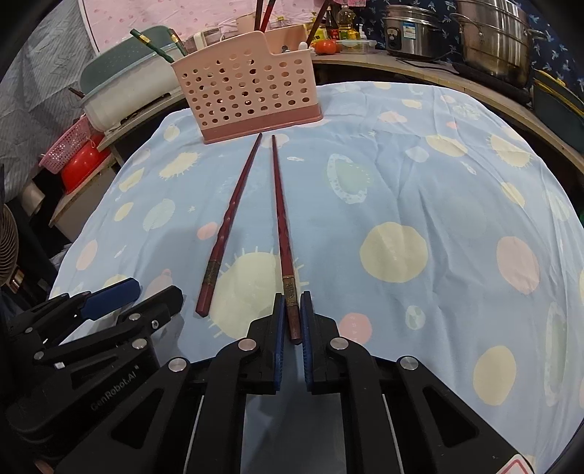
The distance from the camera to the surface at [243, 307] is 131 mm.
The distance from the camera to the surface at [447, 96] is 272 mm.
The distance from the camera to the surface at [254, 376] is 66 mm.
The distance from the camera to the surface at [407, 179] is 170 mm.
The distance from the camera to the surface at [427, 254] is 128 mm.
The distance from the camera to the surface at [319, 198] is 176 mm.
